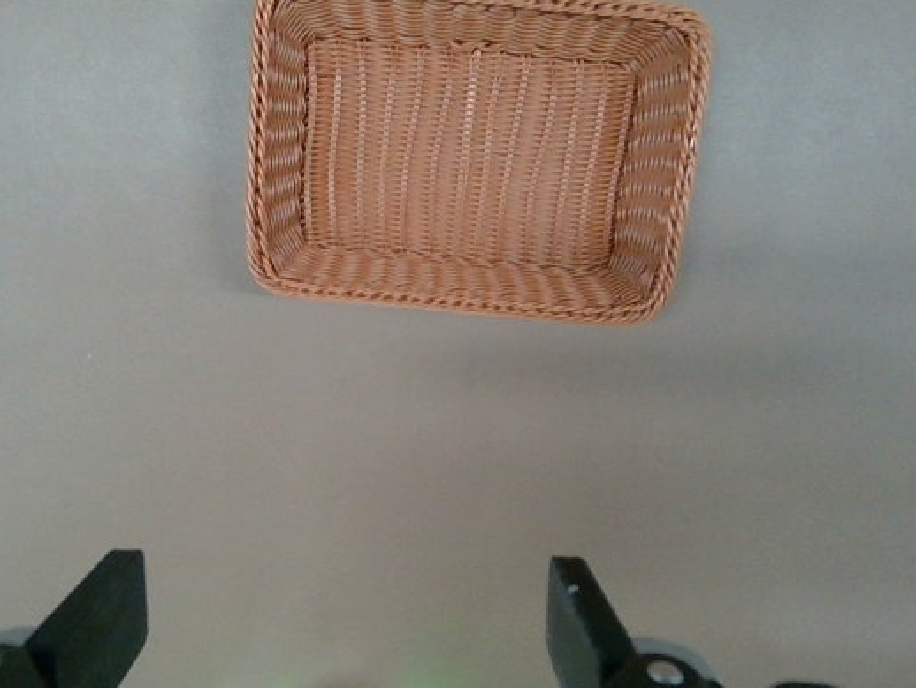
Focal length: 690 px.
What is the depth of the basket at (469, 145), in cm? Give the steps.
Actual size ~ 34.3 cm
Opposite edges: (250, 126), (694, 166)
Size in the image = sqrt((694 - 250)**2 + (166 - 126)**2) = 446 px
Distance = focal length * actual size / size in the image = 690 * 34.3 / 446 = 53.1 cm
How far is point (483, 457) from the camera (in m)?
0.656
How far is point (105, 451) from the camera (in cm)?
65.0
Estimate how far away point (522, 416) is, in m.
0.646
